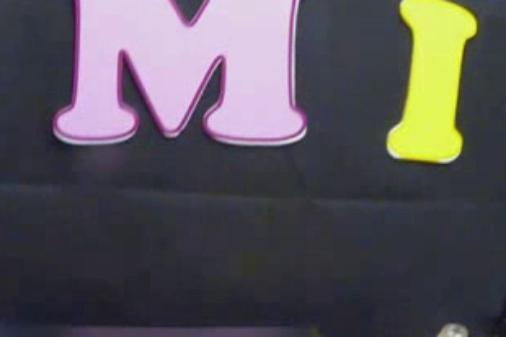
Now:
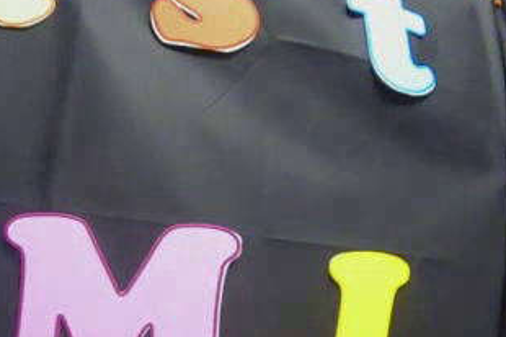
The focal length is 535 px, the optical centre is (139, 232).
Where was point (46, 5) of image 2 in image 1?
out of view
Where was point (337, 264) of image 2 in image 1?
[407, 6]
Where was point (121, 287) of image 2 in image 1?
[188, 18]
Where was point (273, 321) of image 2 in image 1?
[345, 64]
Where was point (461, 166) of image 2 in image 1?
out of view
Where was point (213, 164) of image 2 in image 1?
out of view
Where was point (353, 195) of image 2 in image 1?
out of view
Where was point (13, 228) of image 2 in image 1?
out of view
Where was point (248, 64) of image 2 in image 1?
out of view
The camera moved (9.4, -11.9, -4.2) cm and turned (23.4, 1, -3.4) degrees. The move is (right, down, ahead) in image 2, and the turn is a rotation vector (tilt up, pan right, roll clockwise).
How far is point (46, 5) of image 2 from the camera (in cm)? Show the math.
Same point in image 1: out of view, so can't triangulate
Estimated depth ≈ 86.2 cm
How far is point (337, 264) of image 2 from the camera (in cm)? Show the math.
Same point in image 1: (407, 6)
Lens distortion: too large to triangulate
Estimated depth ≈ 86.1 cm
